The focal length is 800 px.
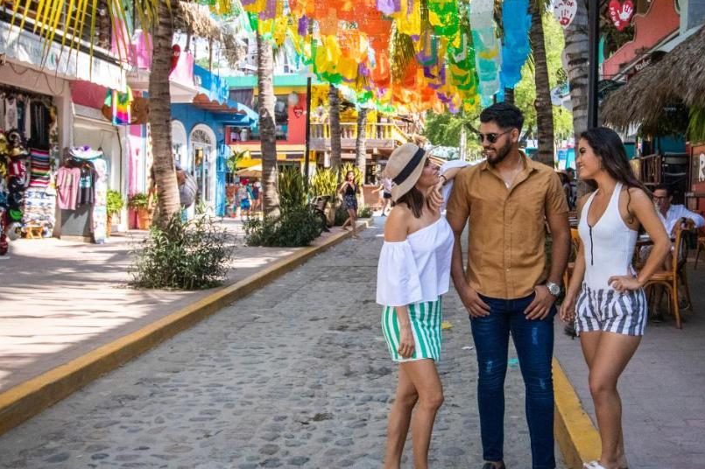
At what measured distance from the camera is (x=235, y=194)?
1322 inches

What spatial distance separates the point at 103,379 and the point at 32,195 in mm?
11654

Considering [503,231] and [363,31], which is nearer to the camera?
[503,231]

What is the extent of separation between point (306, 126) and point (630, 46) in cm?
956

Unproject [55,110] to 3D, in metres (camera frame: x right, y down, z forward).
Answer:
(-6.33, -2.68, 17.79)

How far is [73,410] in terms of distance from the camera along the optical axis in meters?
5.77

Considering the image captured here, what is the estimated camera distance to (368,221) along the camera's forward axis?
32737 mm

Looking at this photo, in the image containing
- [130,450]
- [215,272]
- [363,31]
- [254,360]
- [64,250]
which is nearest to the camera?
[130,450]

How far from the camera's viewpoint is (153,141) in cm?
1189

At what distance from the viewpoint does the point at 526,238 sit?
150 inches

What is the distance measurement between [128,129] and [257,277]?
11466 mm

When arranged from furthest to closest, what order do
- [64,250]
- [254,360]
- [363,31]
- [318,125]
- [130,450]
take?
[318,125] → [64,250] → [363,31] → [254,360] → [130,450]

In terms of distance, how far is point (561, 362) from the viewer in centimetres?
659

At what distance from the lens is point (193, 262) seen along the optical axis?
35.2 ft

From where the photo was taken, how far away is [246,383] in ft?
21.2

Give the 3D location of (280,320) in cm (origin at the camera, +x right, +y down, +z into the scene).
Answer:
(-82, 100, 950)

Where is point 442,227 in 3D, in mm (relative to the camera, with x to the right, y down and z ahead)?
(425, -35, 3742)

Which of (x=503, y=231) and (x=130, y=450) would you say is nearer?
(x=503, y=231)

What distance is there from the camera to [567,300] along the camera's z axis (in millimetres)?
3923

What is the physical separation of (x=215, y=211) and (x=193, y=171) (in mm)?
3390

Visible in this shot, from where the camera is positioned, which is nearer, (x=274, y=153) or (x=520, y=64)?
(x=520, y=64)

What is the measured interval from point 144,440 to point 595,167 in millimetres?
3150

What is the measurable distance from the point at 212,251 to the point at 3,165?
6.19 m
